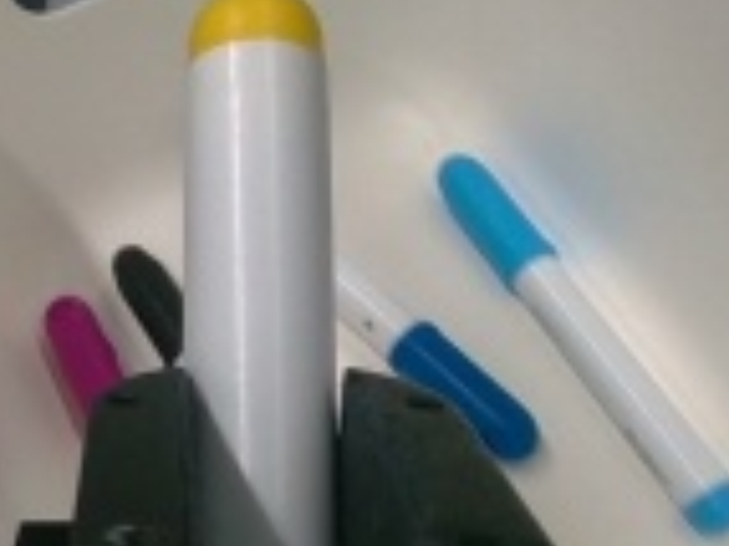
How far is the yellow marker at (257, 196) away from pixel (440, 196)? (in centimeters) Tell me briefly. Measured in 3D, the distance from the yellow marker at (257, 196) to pixel (440, 196) is 25.2 cm.
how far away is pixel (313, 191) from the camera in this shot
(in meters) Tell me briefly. Pixel (313, 191) appears at a camera distance of 0.120 m.
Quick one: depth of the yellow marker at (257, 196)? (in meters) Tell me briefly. The z-distance from the camera to the yellow marker at (257, 196) is 0.116 m.
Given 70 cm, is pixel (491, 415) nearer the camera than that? Yes.
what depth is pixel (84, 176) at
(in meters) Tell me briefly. The distance from the camera to pixel (84, 176) is 0.348 m.
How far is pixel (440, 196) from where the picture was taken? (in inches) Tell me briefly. Pixel (440, 196) has a depth from the camera of 14.3 in.
